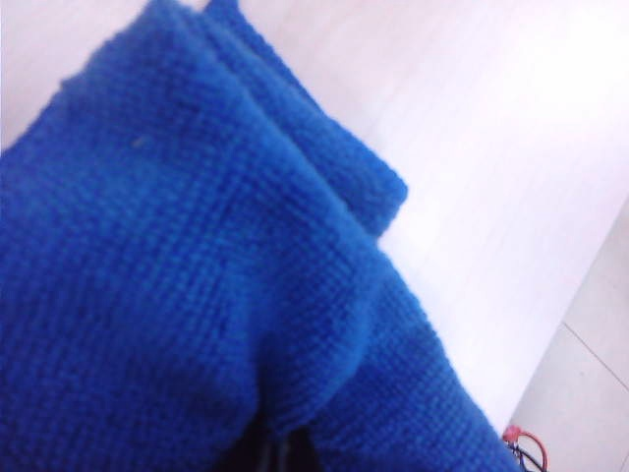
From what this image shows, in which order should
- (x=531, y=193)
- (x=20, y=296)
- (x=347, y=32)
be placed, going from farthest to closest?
(x=531, y=193)
(x=347, y=32)
(x=20, y=296)

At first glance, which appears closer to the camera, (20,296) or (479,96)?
(20,296)

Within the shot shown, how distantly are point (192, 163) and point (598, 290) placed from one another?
4.592 feet

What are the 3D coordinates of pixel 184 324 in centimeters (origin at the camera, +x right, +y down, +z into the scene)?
(-2.2, 1.4, 7.2)

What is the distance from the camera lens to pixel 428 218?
123 mm

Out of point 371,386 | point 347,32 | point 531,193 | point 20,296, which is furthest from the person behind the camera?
point 531,193

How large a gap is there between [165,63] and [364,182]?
1.72 inches

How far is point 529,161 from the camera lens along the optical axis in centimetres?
13.7

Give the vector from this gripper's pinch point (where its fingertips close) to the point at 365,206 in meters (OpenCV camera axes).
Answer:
(0.018, -0.044, 0.000)

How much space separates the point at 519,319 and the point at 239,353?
96 millimetres

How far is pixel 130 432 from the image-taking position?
2.90 inches

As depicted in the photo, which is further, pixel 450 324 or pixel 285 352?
pixel 450 324

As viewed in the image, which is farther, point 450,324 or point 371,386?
point 450,324

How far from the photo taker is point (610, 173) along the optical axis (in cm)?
15.1

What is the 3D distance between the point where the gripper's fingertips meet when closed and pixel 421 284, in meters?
0.052

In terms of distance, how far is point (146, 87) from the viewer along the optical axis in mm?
72

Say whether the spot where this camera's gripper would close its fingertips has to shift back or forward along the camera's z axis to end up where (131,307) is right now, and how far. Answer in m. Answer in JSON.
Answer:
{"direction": "back", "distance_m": 0.025}

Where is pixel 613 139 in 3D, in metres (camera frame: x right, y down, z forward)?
(0.098, -0.033, 0.152)

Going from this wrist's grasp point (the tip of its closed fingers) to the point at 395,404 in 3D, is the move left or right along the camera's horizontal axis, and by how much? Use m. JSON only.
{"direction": "right", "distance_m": 0.023}

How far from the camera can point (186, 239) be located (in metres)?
0.071

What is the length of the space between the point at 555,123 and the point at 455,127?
39 mm

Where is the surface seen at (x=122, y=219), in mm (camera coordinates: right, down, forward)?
(-31, -3, 69)

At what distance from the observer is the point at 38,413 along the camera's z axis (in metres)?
0.068

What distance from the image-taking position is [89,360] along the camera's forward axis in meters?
0.070

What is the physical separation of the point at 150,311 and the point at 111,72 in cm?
3.9

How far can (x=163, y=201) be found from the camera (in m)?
0.071

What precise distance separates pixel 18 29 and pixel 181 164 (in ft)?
0.153
